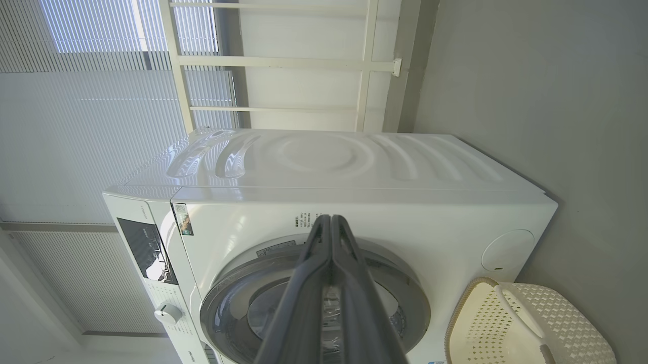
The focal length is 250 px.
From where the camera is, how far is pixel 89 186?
109.0cm

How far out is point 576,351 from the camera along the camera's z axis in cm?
29.8

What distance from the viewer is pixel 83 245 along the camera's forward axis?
1.220 meters

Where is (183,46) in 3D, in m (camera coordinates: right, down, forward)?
(-0.517, -0.495, 0.890)

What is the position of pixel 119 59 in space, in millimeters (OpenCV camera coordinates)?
(-785, -466, 913)

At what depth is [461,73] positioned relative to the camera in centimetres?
75.5

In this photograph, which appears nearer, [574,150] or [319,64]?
[574,150]

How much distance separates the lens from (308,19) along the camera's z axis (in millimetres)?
934

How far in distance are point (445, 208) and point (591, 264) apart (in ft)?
0.854

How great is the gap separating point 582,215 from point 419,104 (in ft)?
2.385

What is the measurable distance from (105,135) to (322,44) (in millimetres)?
987

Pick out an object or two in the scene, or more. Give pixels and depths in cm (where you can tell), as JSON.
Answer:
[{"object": "basket", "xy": [526, 324]}, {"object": "door", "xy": [409, 298], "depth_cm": 42.6}, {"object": "white railing", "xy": [284, 63], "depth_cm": 94.8}]

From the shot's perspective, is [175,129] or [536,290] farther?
[175,129]

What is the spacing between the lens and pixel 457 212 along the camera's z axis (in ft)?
1.302

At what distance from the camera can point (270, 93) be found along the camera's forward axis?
3.377 ft

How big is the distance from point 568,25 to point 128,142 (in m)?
1.423

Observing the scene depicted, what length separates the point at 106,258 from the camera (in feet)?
4.143

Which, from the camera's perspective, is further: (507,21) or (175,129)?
(175,129)
